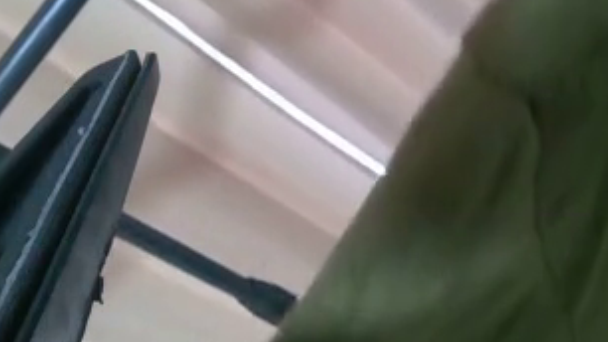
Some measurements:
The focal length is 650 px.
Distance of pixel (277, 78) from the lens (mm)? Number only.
837
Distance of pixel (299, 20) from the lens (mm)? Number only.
807
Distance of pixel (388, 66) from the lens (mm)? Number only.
871
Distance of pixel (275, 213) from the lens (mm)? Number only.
916
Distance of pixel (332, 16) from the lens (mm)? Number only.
817
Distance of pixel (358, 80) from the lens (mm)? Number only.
868
